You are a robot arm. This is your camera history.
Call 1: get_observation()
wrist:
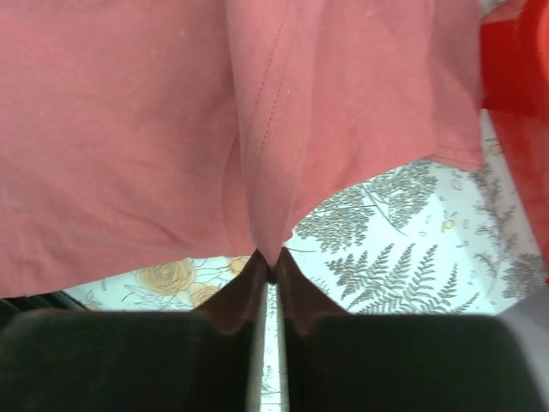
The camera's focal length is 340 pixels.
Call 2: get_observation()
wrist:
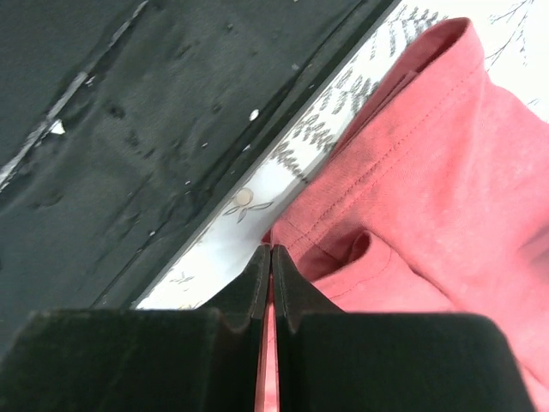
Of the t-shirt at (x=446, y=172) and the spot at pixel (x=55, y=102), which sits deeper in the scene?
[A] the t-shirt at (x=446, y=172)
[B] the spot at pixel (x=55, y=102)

[A] the t-shirt at (x=446, y=172)

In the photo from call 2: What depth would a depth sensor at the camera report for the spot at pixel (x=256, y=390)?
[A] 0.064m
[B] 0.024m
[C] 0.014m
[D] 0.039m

[A] 0.064m

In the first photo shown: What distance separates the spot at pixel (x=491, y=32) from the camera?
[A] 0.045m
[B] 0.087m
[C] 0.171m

[C] 0.171m

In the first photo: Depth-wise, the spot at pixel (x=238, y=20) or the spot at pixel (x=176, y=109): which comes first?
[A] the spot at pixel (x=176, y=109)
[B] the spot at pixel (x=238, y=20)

[B] the spot at pixel (x=238, y=20)

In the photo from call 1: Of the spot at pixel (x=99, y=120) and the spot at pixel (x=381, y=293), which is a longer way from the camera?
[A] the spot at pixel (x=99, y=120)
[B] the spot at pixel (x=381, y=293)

[B] the spot at pixel (x=381, y=293)

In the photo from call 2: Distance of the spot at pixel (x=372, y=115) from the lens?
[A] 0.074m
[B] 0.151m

[B] 0.151m

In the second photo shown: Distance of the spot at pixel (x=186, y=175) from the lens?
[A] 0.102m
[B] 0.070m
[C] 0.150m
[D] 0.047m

[C] 0.150m

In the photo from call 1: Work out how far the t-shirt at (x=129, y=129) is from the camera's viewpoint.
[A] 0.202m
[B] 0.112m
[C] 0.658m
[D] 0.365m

[A] 0.202m

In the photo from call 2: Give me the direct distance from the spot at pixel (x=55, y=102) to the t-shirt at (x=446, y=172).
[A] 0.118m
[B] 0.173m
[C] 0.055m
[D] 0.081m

[B] 0.173m

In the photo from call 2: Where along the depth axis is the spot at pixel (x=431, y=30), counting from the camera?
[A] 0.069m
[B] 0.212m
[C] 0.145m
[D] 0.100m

[C] 0.145m

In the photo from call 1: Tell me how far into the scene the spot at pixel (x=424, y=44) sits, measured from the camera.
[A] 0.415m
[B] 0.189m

[B] 0.189m

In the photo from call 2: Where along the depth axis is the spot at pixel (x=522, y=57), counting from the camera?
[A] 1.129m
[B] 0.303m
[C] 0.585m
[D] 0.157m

[D] 0.157m

